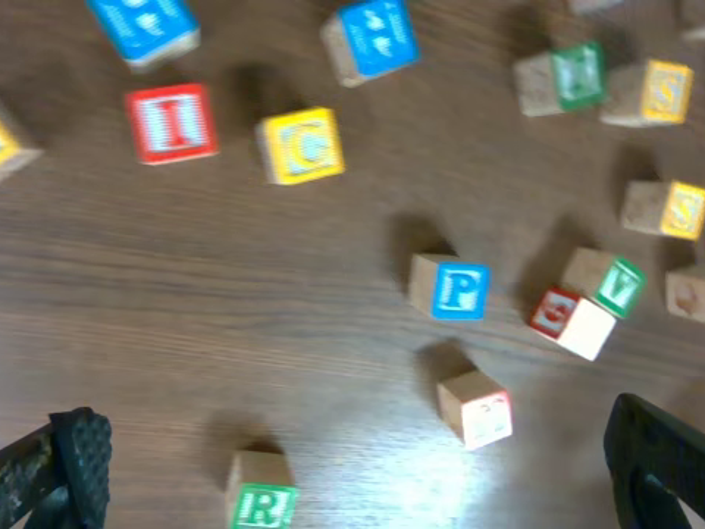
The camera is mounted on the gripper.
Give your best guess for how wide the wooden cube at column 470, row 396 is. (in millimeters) 42 millimeters, roughly.
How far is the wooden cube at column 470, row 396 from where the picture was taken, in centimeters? Approximately 28.0 centimeters.
